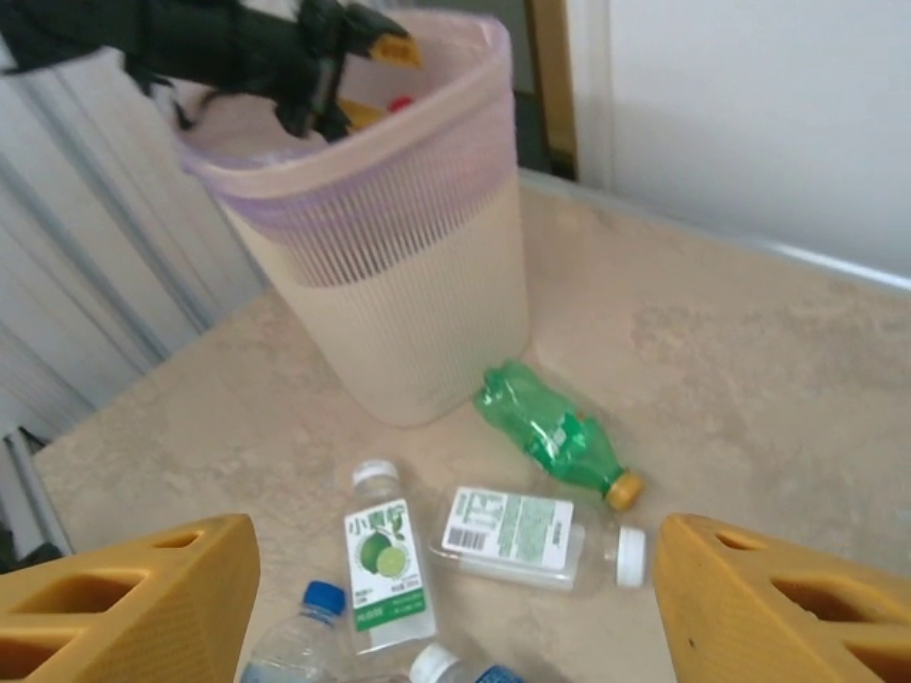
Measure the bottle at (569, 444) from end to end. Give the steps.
Real span ≈ 16.0 cm
Edge pixels: (484, 378), (636, 496)
Span in the image = sqrt((636 - 484)^2 + (496 - 378)^2) = 192 px
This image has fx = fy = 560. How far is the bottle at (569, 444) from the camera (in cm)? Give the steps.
Depth = focal length * real span / span in the image = 560 * 16.0 / 192 = 46.7 cm
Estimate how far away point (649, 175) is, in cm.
78.5
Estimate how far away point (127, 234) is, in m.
0.700
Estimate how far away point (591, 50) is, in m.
0.729
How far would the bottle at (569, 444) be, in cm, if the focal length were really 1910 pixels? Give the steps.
Depth = focal length * real span / span in the image = 1910 * 16.0 / 192 = 159.2 cm
